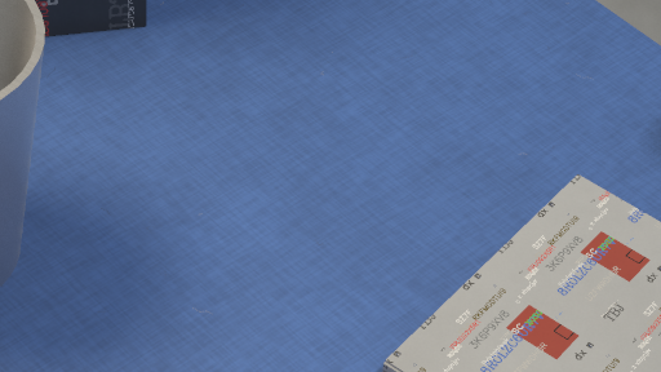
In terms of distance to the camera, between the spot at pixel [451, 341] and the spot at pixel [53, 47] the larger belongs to the spot at pixel [53, 47].
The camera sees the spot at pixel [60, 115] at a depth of 29.6 inches.
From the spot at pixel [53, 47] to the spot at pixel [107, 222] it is 4.2 inches.
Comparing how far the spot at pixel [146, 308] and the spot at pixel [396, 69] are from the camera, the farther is the spot at pixel [396, 69].
